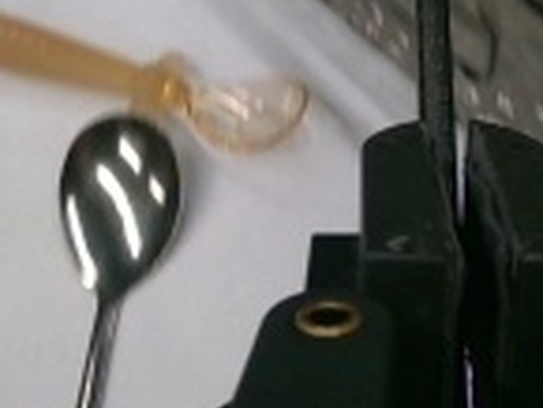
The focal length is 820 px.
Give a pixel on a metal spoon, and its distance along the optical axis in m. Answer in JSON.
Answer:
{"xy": [117, 200], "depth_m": 0.237}

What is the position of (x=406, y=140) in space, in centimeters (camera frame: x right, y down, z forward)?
(1.6, -0.8, 9.6)

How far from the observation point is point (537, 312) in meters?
0.072

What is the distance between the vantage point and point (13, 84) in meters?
0.281

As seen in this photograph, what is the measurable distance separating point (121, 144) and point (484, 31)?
10.8 centimetres

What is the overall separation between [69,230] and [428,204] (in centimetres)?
17.5

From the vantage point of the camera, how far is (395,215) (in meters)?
0.081

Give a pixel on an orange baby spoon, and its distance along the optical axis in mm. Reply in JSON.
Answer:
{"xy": [132, 80], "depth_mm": 259}

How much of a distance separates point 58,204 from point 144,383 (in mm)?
64

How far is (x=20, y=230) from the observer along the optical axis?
0.836 ft

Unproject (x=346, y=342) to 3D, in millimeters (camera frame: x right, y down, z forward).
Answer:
(6, 11, 68)

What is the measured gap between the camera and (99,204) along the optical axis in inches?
9.35

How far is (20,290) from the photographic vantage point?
0.806 feet

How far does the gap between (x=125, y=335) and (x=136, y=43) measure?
10.2 centimetres

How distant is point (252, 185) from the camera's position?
0.807ft

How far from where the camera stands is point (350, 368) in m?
0.064
